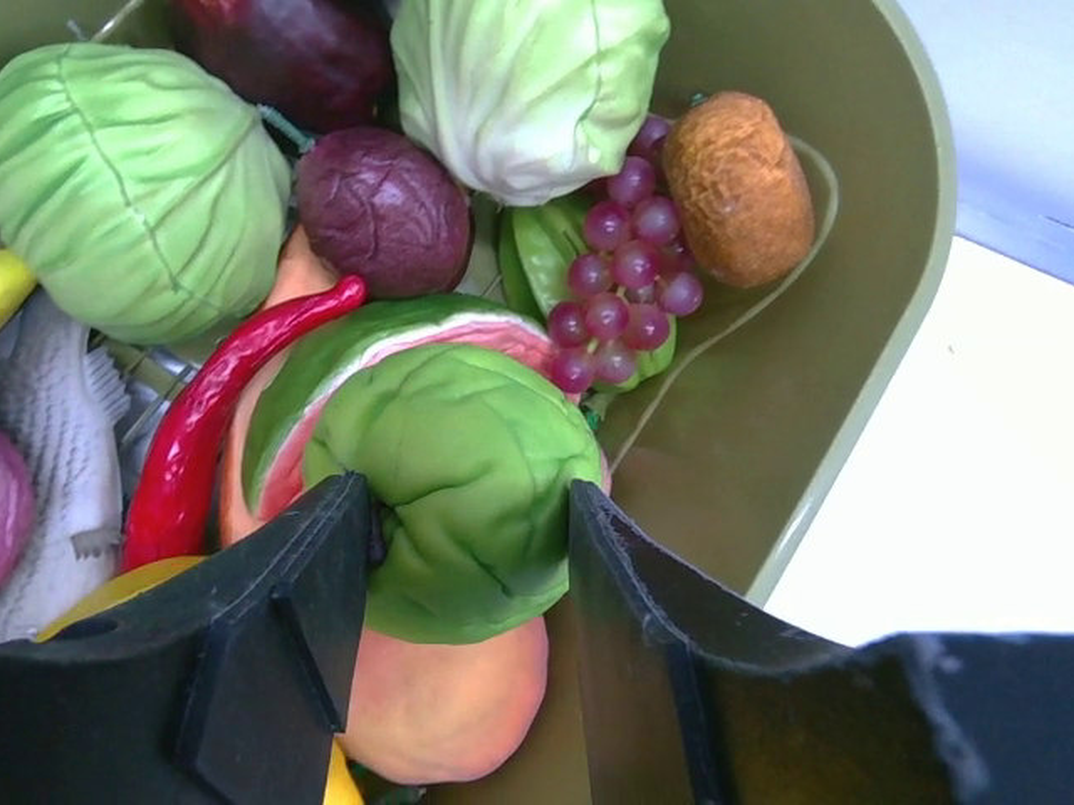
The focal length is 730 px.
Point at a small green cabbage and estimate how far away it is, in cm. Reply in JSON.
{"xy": [136, 176], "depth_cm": 20.5}
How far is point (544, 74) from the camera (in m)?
0.22
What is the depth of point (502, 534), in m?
0.14
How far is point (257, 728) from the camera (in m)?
0.08
